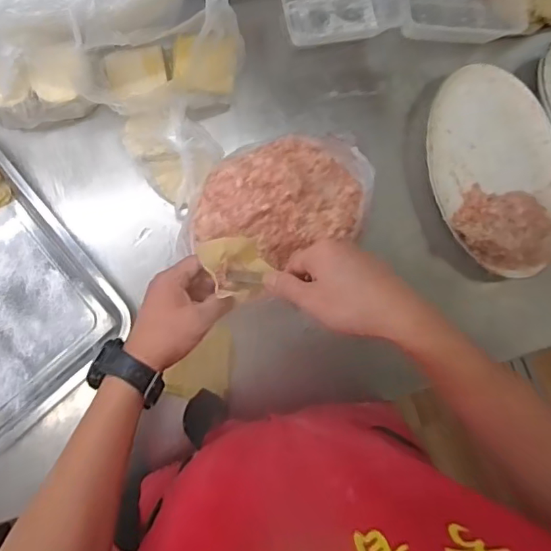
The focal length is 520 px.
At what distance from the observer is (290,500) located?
1.265ft

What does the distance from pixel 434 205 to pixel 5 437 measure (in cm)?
61.5

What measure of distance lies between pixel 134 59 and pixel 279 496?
1.835ft

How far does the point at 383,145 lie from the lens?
2.473 ft

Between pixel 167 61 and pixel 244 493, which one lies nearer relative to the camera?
pixel 244 493

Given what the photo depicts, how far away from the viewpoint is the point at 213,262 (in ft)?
1.634

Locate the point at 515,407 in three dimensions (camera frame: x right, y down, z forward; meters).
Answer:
(0.156, 0.083, 0.407)

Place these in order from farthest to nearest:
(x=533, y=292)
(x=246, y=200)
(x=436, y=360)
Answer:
(x=533, y=292) → (x=246, y=200) → (x=436, y=360)

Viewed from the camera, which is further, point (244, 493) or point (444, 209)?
point (444, 209)

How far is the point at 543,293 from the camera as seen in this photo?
2.540ft

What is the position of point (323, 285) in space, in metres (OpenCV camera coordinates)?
(0.035, 0.004, 0.443)

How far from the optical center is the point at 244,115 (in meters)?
0.718

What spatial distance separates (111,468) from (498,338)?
1.734ft

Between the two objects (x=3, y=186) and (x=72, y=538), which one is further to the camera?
(x=3, y=186)

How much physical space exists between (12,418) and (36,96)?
0.394 metres

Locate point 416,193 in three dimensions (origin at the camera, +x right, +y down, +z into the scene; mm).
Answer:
(185, -118, 739)

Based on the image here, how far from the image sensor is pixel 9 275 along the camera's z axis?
0.638 metres

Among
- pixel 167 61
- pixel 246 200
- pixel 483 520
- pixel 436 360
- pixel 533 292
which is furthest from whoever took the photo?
pixel 533 292

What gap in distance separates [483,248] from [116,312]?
462 mm

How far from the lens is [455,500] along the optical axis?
15.60 inches

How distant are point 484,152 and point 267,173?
338 mm

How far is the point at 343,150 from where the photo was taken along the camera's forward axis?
2.148ft

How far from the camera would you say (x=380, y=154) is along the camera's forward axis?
75.9 cm
